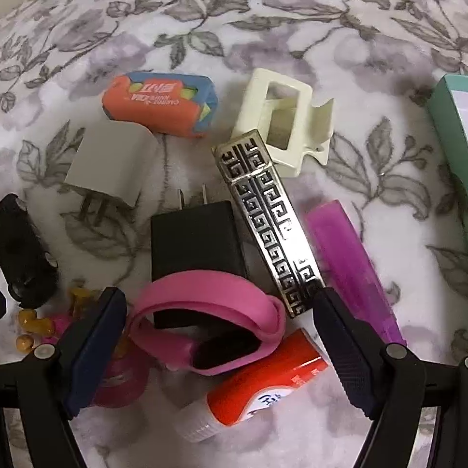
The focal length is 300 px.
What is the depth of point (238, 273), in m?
0.11
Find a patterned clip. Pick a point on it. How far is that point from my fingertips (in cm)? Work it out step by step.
Where the fingertips would meet: at (219, 295), depth: about 12.9 cm
Patterned clip: at (244, 162), depth: about 11.5 cm
Forward = object depth - fingertip depth = 11.5 - 12.9 = -1.4 cm
Right of the fingertips: about 0.9 cm
Down from the fingertips: about -5.7 cm
Straight-line distance = sqrt(forward^2 + right^2 + down^2) = sqrt((-1.4)^2 + 0.9^2 + (-5.7)^2) = 5.9 cm
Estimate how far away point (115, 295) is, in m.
0.10
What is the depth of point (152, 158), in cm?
16.9
